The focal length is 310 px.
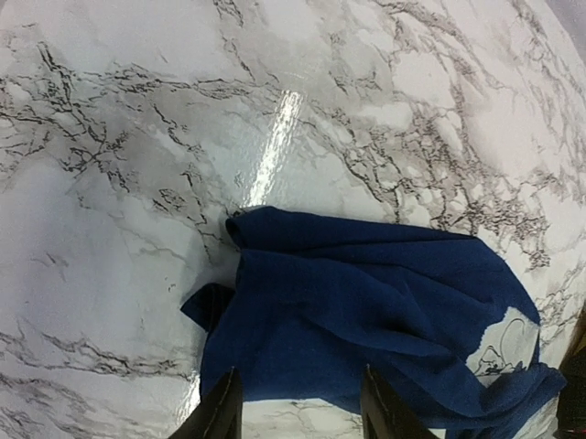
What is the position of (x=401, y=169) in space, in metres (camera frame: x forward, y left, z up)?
(0.187, -0.065, 0.036)

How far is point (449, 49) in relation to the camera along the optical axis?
186 mm

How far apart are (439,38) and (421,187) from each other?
0.375ft

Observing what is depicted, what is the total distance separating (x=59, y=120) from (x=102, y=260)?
2.99 inches

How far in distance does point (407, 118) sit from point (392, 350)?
15.4 centimetres

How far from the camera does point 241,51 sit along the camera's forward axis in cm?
14.2

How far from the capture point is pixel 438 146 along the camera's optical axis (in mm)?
195

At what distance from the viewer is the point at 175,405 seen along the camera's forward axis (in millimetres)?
164

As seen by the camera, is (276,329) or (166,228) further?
(276,329)

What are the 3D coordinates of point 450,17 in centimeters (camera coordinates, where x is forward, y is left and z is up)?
(18.3, -11.8, 16.2)

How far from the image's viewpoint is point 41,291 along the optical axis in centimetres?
12.6

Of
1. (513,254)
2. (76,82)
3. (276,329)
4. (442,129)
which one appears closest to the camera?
(76,82)

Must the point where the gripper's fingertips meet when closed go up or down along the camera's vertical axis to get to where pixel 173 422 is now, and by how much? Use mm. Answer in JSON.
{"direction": "down", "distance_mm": 77}

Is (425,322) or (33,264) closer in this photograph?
(33,264)

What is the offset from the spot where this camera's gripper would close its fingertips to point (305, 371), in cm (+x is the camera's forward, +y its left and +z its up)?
(8.3, -0.3, -3.7)

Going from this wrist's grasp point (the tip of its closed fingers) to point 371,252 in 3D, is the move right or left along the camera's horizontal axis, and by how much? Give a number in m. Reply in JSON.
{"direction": "right", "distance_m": 0.043}

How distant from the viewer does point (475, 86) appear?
20.1 centimetres

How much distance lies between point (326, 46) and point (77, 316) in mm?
207

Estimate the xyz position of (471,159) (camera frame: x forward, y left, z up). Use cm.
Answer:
(20.9, -13.2, 5.1)

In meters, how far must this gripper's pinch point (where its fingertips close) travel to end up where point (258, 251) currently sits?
0.077

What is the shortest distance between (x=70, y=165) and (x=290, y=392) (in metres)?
0.183

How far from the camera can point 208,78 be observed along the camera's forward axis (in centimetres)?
13.9

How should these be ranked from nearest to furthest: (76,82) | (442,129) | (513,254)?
(76,82) < (442,129) < (513,254)

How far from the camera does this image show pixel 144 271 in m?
0.146

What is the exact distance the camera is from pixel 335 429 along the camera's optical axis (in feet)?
0.698

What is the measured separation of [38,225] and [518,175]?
36.3cm

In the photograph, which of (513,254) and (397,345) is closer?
(397,345)
